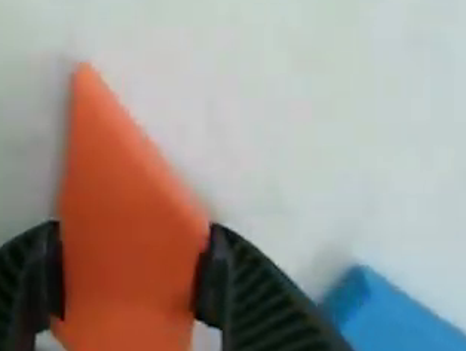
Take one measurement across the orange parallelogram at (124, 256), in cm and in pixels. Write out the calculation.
Real size ≈ 2.4 cm
Edge pixels: (61, 249), (196, 266)
Apparent size = sqrt((196 - 61)^2 + (266 - 249)^2) = 136 px
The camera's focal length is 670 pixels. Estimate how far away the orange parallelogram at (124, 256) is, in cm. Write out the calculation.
Distance from the camera = focal length * real size / apparent size = 670 * 2.4 / 136 = 11.8 cm
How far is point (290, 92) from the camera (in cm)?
11.0
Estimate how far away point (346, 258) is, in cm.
12.2
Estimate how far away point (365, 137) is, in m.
0.11
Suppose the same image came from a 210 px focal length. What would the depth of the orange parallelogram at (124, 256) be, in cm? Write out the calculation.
Distance from the camera = focal length * real size / apparent size = 210 * 2.4 / 136 = 3.7 cm
